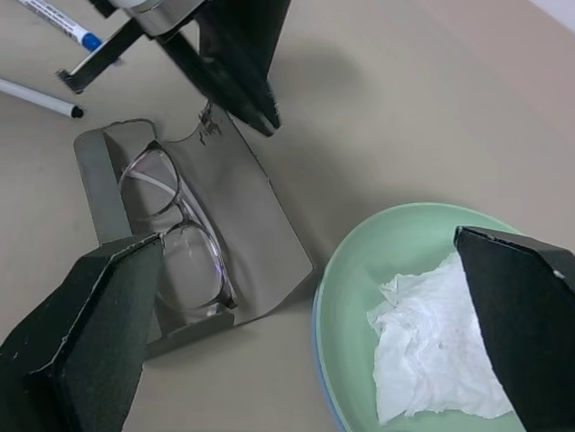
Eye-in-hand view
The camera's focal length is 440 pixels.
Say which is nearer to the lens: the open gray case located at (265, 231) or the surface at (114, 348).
surface at (114, 348)
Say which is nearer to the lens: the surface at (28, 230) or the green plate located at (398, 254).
surface at (28, 230)
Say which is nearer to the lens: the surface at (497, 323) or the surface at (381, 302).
surface at (497, 323)
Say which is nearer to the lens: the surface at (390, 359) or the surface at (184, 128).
surface at (390, 359)
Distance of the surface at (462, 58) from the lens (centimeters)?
48.9
